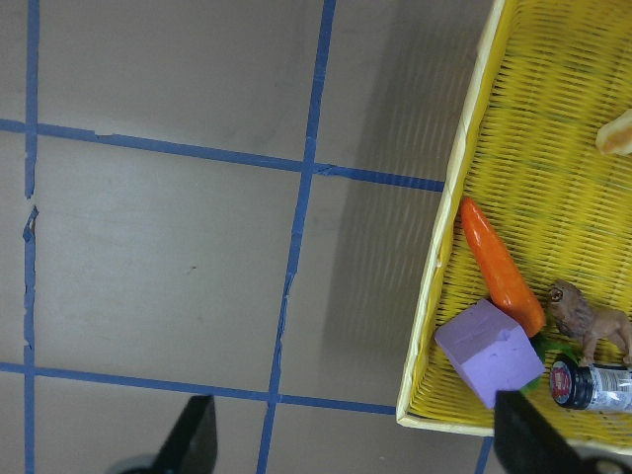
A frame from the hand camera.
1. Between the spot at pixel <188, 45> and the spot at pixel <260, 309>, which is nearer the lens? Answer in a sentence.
Out of the spot at pixel <260, 309> and the spot at pixel <188, 45>, closest to the camera is the spot at pixel <188, 45>.
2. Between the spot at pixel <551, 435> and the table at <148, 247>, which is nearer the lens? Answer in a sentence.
Out of the table at <148, 247> and the spot at pixel <551, 435>, closest to the camera is the spot at pixel <551, 435>.
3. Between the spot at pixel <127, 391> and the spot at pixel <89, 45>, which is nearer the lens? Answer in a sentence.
Out of the spot at pixel <89, 45> and the spot at pixel <127, 391>, closest to the camera is the spot at pixel <89, 45>.
